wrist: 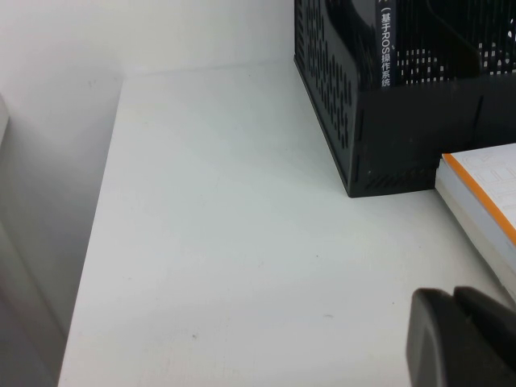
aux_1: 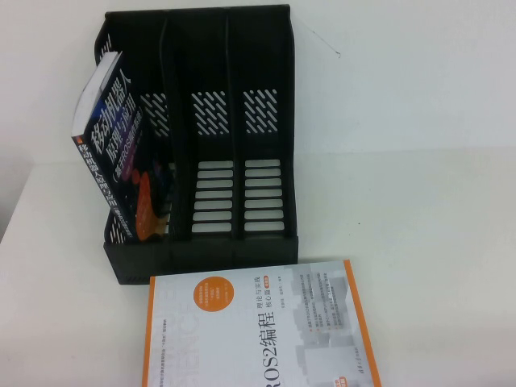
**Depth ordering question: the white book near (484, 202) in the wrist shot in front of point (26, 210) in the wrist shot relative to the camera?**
yes

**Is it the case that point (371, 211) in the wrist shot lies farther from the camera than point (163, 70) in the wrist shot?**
no

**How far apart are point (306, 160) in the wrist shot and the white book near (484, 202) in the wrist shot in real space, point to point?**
15.8cm

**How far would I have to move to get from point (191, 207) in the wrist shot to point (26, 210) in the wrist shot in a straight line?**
37.8cm

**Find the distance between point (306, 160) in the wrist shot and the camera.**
43.0cm

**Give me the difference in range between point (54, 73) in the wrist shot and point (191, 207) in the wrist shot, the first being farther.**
17.2cm

